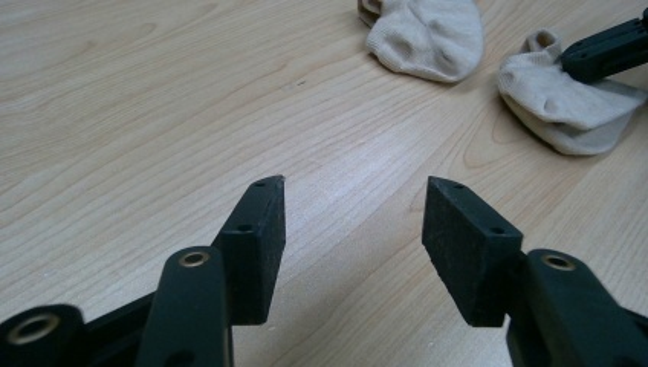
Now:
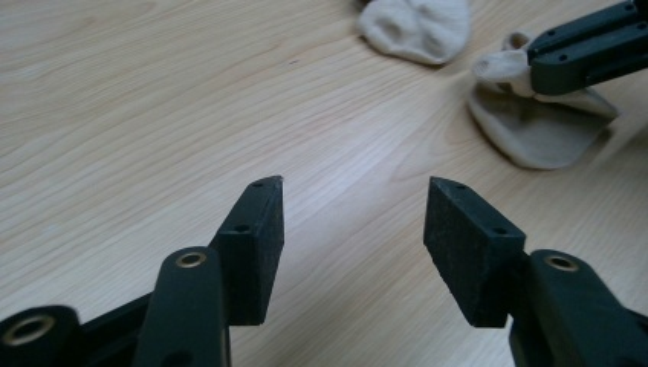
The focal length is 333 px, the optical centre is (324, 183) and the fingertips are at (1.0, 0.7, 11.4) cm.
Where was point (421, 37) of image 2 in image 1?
[433, 54]
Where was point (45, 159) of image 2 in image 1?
[44, 197]
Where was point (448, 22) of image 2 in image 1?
[461, 38]
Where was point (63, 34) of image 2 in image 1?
[63, 60]
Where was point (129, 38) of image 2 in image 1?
[130, 62]
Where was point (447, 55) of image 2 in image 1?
[461, 73]
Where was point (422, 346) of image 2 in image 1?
out of view
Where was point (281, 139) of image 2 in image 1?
[293, 168]
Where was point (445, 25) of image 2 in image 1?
[458, 41]
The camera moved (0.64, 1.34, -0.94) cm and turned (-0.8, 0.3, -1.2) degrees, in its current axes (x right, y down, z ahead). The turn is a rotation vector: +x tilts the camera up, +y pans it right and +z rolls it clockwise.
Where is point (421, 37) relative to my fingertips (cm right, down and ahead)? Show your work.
Same point in image 1: (433, 54)
Lens distortion: small
Without the rotation = (433, 54) rotated by (0.8, -0.3, 1.2) degrees = (434, 51)
Disparity in y = 51 - 37 = 14 px
Pixels from centre = 51 - 183 = -132 px
Depth = (focal length * move down - pixels from centre * move ahead) / disparity = (333 * 1.34 - (-132) * (-0.94)) / 14 = (446.22 - 124.08) / 14 = 322.14 / 14 = 23.0 cm
Right of the camera = (x - centre x) * depth / focal length = (421 - 324) * 23.0 / 333 = 6.7 cm
Down from the camera = (y - centre y) * depth / focal length = (37 - 183) * 23.0 / 333 = -10.1 cm
Offset = (right, down, depth) - fingertips = (6.7, -10.1, 23.0) - (1.0, 0.7, 11.4) = (5.7, -10.8, 11.6) cm
Is that point where the fingertips would close? no
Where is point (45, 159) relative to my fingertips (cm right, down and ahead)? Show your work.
Same point in image 1: (44, 197)
Lens distortion: small
Without the rotation = (44, 197) rotated by (0.8, -0.3, 1.2) degrees = (41, 186)
Disparity in y = 186 - 159 = 27 px
Pixels from centre = 186 - 183 = 3 px
Depth = (focal length * move down - pixels from centre * move ahead) / disparity = (333 * 1.34 - 3 * (-0.94)) / 27 = (446.22 - (-2.82)) / 27 = 449.04 / 27 = 16.6 cm
Right of the camera: about -14.1 cm
Down from the camera: about -1.2 cm
Offset = (right, down, depth) - fingertips = (-14.1, -1.2, 16.6) - (1.0, 0.7, 11.4) = (-15.1, -1.9, 5.2) cm
Is that point where the fingertips would close? no
